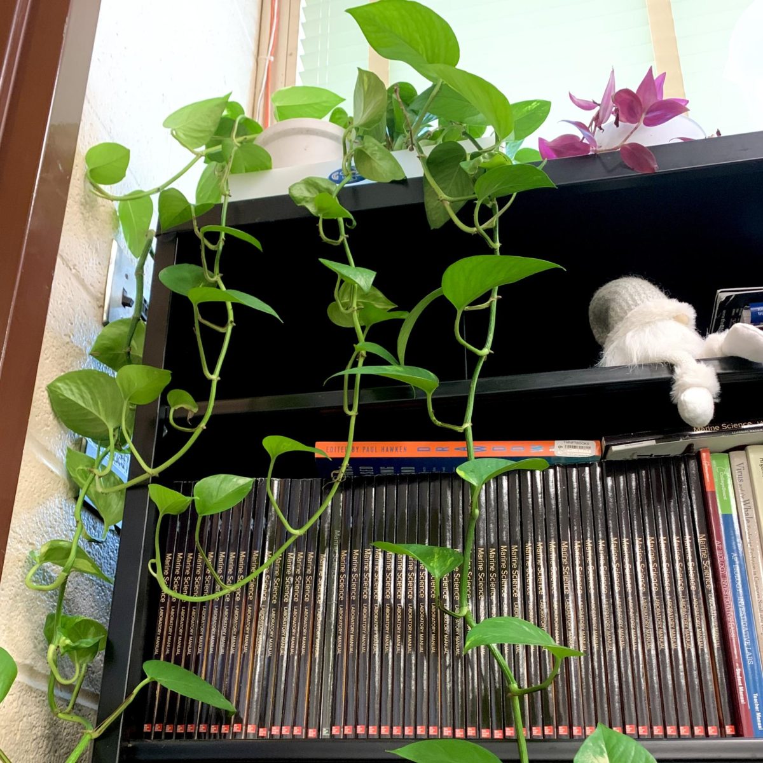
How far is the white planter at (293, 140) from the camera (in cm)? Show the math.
Edge pixels: (255, 141), (343, 131)
Actual size: about 10.9 cm
Apparent size = sqrt((343 - 255)^2 + (141 - 131)^2) = 89 px
Focal length: about 740 px
Distance = focal length * actual size / apparent size = 740 * 10.9 / 89 = 90.6 cm
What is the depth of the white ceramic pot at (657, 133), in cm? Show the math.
Edge pixels: (595, 137), (701, 127)
Actual size: about 11.7 cm
Apparent size = sqrt((701 - 595)^2 + (137 - 127)^2) = 106 px
Distance = focal length * actual size / apparent size = 740 * 11.7 / 106 = 81.7 cm
